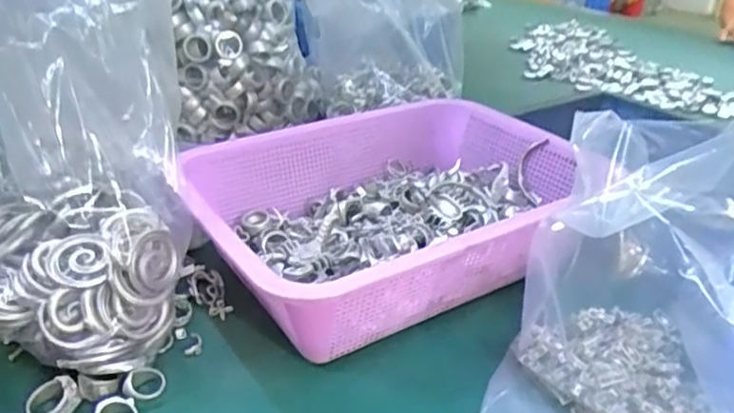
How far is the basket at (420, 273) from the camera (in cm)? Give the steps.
Edges: (200, 226), (572, 147)
True size ≈ 29.7 cm
Size in the image = √((572 − 200)² + (226 − 147)²) = 380 px
Focal length ≈ 630 px
Depth = focal length × true size / size in the image = 630 × 29.7 / 380 = 49.2 cm
